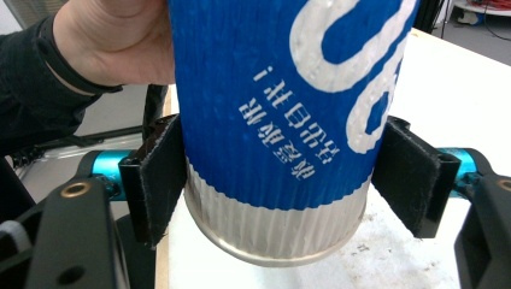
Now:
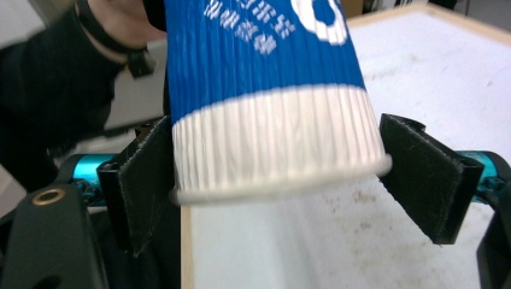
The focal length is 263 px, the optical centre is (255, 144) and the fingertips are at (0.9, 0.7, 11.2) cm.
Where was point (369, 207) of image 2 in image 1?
[366, 228]
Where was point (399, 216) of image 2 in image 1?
[398, 237]
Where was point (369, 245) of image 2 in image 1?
[368, 269]
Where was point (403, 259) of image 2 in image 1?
[405, 287]
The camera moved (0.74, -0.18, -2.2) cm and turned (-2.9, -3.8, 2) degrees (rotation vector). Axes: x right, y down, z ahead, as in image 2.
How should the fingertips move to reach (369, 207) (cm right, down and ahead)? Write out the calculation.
In image 1: (366, 228)
Lens distortion: small
With the camera's turn undone = (366, 228) rotated by (2.9, 3.8, -2) degrees = (388, 212)
Parallax in x = 388 - 369 = 19 px
Pixels from centre = 388 - 255 = 133 px
Depth = (focal length * move right - pixels from centre * move ahead) / parallax = (263 * 0.74 - 133 * (-2.2)) / 19 = (194.62 - (-292.6)) / 19 = 487.22 / 19 = 25.6 cm
Right of the camera ~ 11.2 cm
Down from the camera ~ 6.3 cm
Offset = (right, down, depth) - fingertips = (11.2, 6.3, 25.6) - (0.9, 0.7, 11.2) = (10.3, 5.6, 14.4) cm
Between the fingers? no
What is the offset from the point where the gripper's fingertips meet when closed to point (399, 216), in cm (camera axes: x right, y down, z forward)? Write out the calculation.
In image 1: (398, 237)
Lens distortion: small
With the camera's turn undone = (398, 237) rotated by (2.9, 3.8, -2) degrees = (422, 220)
Parallax in x = 422 - 399 = 23 px
Pixels from centre = 422 - 255 = 167 px
Depth = (focal length * move right - pixels from centre * move ahead) / parallax = (263 * 0.74 - 167 * (-2.2)) / 23 = (194.62 - (-367.4)) / 23 = 562.02 / 23 = 24.4 cm
Right of the camera ~ 13.5 cm
Down from the camera ~ 6.8 cm
Offset = (right, down, depth) - fingertips = (13.5, 6.8, 24.4) - (0.9, 0.7, 11.2) = (12.6, 6.1, 13.2) cm
Between the fingers? no
